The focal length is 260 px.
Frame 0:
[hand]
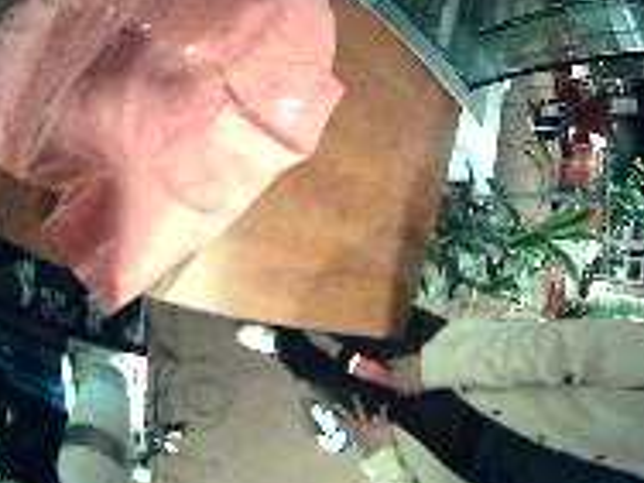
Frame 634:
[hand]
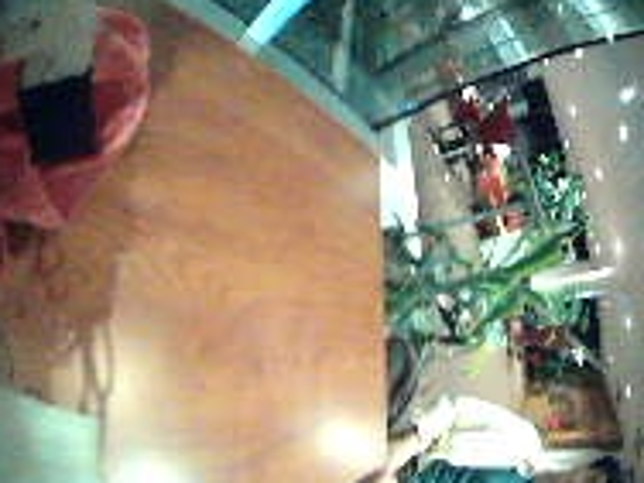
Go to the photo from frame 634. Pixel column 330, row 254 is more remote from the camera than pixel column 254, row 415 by 5.3 in.
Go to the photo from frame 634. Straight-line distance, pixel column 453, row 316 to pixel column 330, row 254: 29.2 in.
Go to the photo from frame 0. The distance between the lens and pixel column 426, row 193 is 20.4 in.
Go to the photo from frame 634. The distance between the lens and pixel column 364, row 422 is 13.3 in.
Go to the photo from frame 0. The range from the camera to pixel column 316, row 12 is 13.6 in.
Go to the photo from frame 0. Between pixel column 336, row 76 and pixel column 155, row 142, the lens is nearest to pixel column 155, row 142.
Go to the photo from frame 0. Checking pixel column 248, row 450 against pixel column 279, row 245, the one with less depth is pixel column 279, row 245.
